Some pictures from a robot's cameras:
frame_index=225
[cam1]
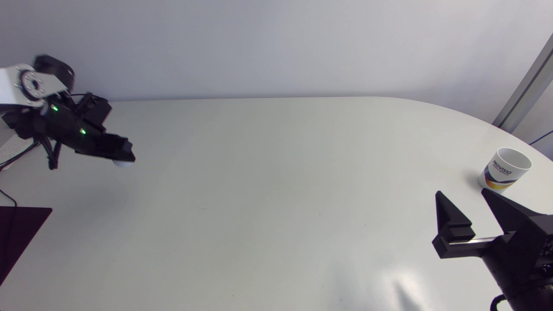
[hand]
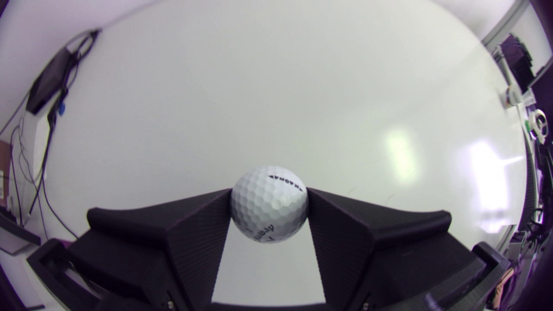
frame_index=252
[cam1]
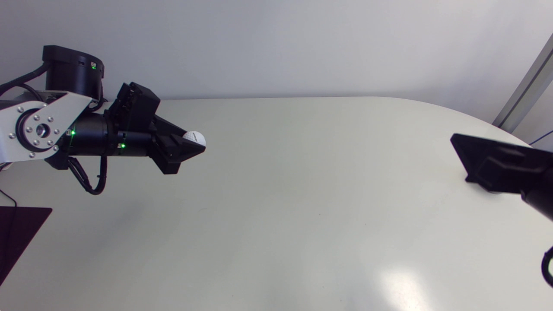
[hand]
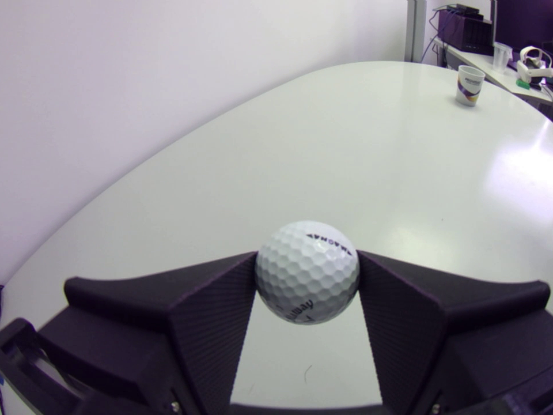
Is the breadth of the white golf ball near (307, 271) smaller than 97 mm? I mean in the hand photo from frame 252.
Yes
